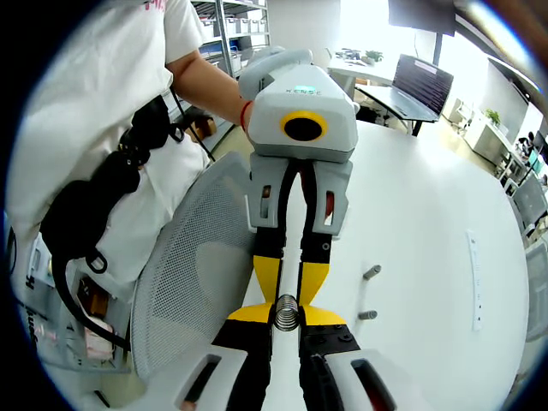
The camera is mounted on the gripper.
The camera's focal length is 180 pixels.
The scene depth at the point at (x=227, y=264) is 33.1 centimetres.
Between the point at (x=407, y=337) and the point at (x=259, y=115), the object deeper in the scene is the point at (x=407, y=337).
Comparing the point at (x=229, y=244) with the point at (x=132, y=218), the nearer to the camera is the point at (x=132, y=218).
In camera coordinates, the point at (x=361, y=137) has a depth of 54.4 centimetres.
